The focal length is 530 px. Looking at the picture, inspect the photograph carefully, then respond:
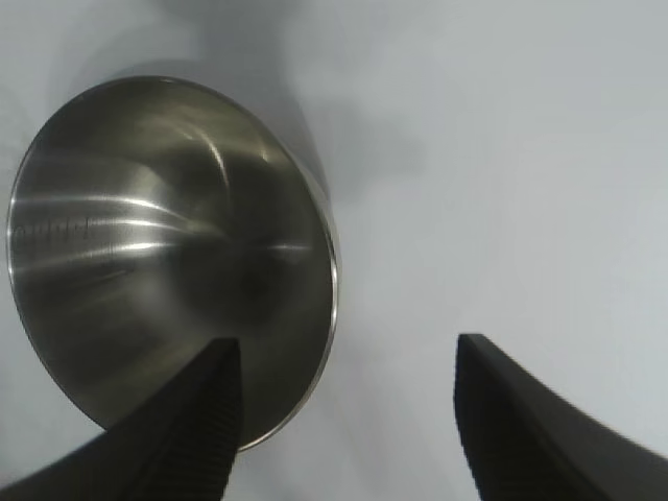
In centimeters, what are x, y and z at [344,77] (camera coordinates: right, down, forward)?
(0.4, -9.8, 32.8)

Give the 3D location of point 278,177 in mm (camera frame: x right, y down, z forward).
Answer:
(-38, -38, 338)

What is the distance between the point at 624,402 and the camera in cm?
30.9

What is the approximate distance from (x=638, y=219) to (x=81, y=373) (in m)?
0.321

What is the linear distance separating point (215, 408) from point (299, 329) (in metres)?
0.233

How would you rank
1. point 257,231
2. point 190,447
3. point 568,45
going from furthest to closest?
1. point 257,231
2. point 568,45
3. point 190,447

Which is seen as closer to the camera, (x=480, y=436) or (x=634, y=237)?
(x=480, y=436)

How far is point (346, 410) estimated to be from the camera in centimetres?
35.3

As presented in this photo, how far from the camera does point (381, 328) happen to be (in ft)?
1.117

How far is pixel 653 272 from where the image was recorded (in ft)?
0.977

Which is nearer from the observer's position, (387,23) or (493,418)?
(493,418)

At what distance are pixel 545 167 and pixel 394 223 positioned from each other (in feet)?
0.302

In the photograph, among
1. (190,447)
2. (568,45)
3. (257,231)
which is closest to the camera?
(190,447)

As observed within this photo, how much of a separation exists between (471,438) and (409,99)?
244 millimetres

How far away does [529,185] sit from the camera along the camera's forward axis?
1.013 ft

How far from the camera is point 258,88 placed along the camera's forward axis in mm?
343

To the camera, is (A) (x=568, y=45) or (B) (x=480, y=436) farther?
(A) (x=568, y=45)

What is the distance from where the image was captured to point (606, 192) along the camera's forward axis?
0.982 ft

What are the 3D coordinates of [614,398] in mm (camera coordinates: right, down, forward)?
(158, 92, 310)

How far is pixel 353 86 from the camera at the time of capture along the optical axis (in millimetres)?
328

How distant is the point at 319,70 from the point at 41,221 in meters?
0.183

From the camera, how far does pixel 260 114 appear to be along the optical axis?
345mm

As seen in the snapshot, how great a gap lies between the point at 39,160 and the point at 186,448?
25.6cm
